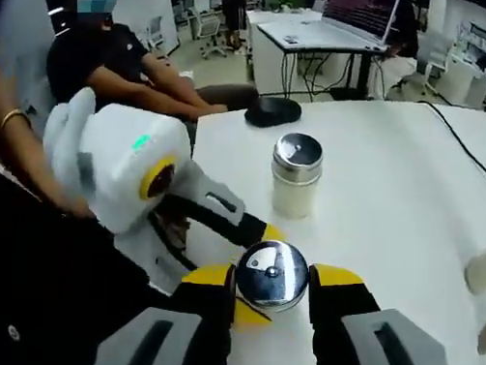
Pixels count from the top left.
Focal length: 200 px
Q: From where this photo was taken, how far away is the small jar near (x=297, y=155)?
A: 17.2 cm
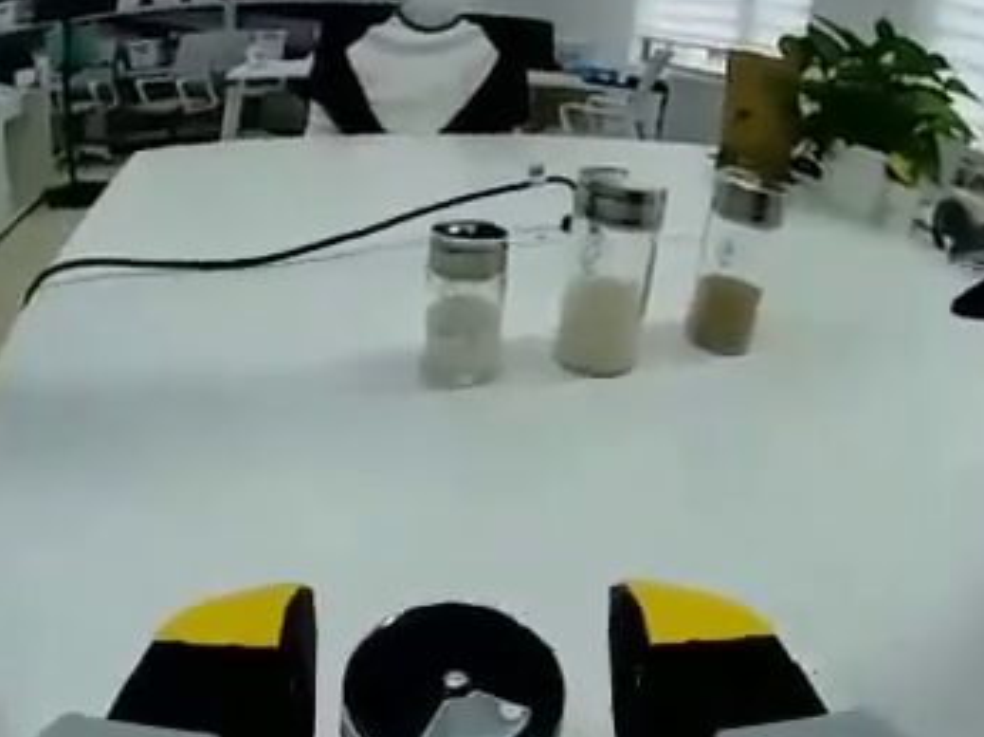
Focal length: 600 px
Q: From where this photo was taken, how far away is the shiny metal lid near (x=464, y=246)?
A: 31.7 cm
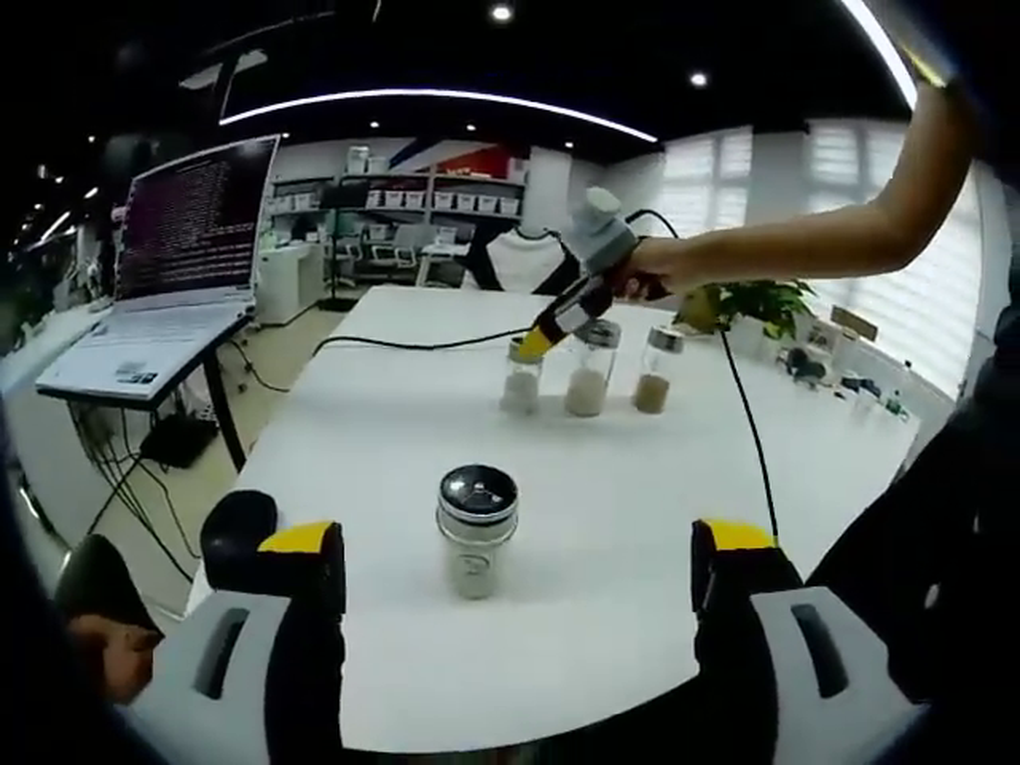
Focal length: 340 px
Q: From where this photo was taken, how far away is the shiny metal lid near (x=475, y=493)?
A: 17.1 cm
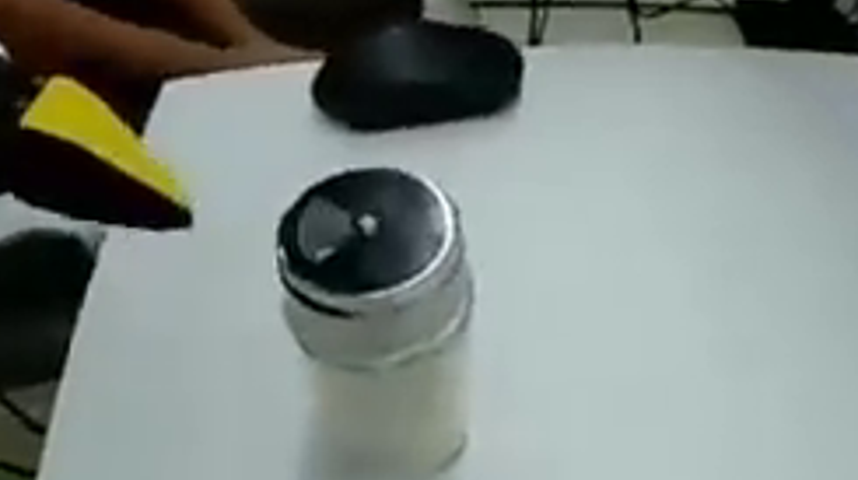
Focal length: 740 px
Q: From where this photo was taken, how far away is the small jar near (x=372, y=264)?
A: 16.3 cm
